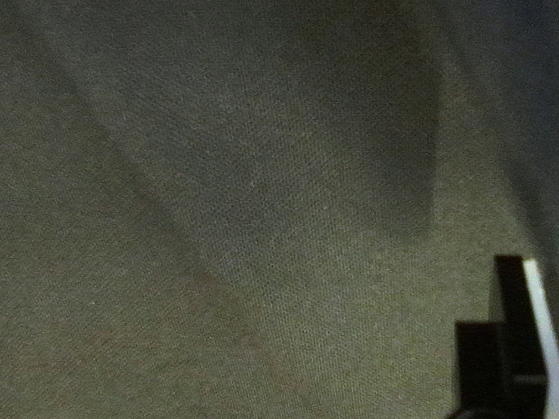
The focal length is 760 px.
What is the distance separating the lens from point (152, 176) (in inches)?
6.94

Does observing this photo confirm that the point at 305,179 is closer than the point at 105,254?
Yes

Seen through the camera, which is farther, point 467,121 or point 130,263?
point 130,263

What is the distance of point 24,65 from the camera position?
16.7cm

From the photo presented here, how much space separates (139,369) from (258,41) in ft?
0.328

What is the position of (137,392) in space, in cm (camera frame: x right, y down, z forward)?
(-3.8, 5.0, 21.7)

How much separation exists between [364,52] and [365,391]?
0.095m

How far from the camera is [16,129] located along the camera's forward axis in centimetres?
17.6

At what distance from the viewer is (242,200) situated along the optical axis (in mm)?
176

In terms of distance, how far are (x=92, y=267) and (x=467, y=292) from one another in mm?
89

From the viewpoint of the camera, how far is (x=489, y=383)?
0.112 meters

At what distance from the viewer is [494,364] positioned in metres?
0.116

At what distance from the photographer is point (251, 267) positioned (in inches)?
7.31

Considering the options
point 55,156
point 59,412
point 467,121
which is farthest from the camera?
point 59,412

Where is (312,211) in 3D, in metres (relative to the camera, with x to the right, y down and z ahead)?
(0.008, 0.001, 0.174)

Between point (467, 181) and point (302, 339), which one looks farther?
point (302, 339)

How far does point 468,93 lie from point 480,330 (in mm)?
51

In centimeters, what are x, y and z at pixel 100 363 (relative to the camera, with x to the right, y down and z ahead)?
(-4.7, 4.1, 21.2)

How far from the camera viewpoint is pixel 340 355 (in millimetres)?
197

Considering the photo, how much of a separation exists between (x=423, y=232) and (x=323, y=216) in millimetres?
23

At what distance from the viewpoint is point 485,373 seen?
0.376 feet

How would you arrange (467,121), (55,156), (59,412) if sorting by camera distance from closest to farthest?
1. (467,121)
2. (55,156)
3. (59,412)

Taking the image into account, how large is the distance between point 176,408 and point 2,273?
0.187ft
